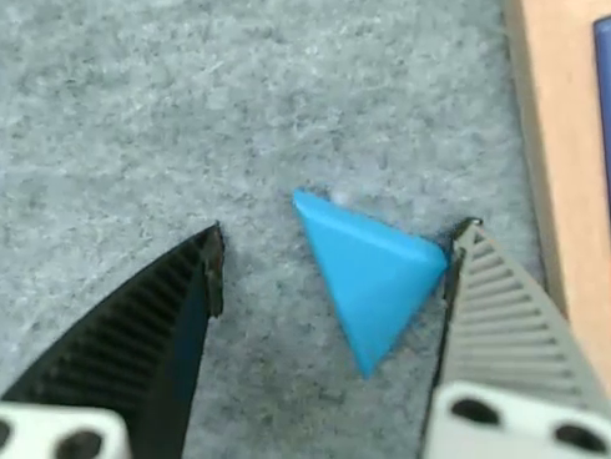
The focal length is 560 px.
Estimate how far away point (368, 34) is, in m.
0.10
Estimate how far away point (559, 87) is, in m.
0.10
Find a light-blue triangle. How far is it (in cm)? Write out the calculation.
Location: (380, 271)
Edges: (327, 285), (433, 244)
Size in pixels = sqrt((433 - 327)^2 + (285 - 244)^2) = 114 px
True size ≈ 2.3 cm
Depth = focal length * true size / size in pixels = 560 * 2.3 / 114 = 11.3 cm
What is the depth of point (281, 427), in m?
0.14
